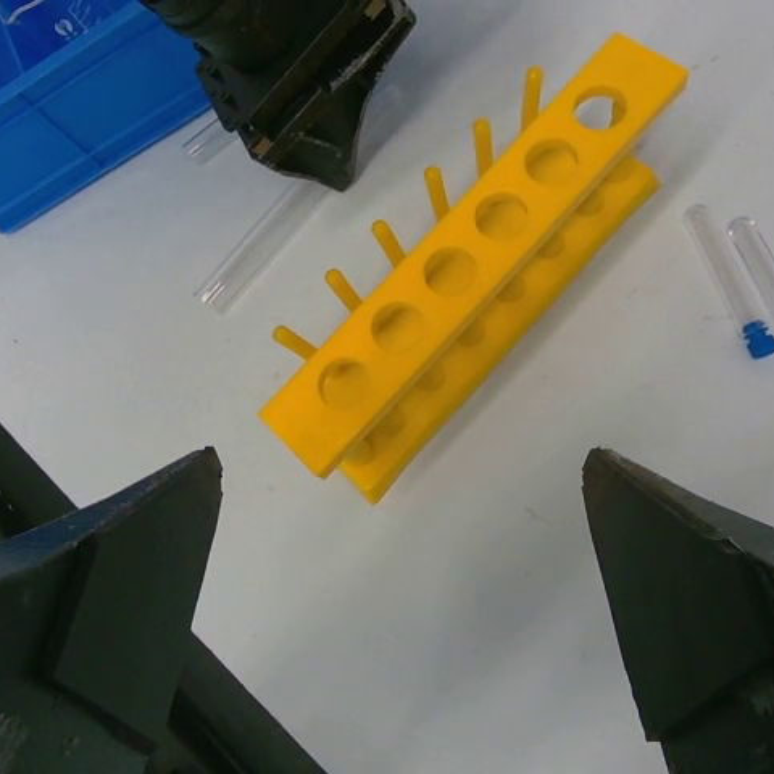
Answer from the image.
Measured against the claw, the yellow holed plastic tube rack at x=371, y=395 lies left.
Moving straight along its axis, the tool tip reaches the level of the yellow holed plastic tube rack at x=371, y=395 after 8.0 cm.
